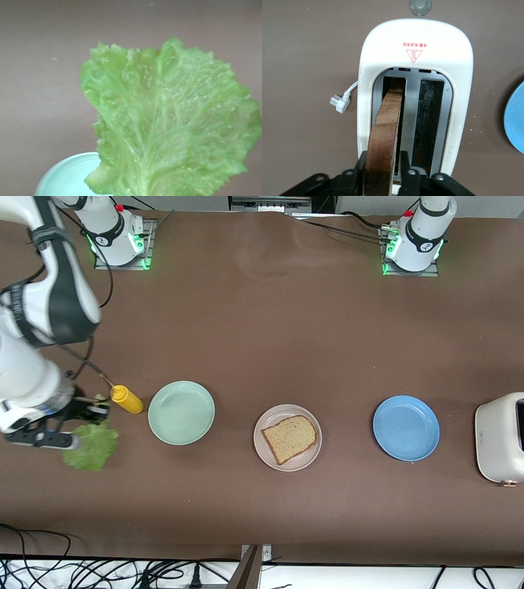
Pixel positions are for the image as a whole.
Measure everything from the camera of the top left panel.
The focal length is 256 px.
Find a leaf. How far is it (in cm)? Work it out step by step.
Pixel: (169, 124)
Opposite edges: (98, 139), (261, 131)
Size in the image = √((261 - 98)² + (139 - 131)²) = 163 px
Real size ≈ 10.6 cm
Distance = focal length · real size / size in the image = 256 · 10.6 / 163 = 16.6 cm
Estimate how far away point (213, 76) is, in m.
0.159
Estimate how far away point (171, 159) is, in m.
0.155
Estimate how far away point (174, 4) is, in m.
0.397
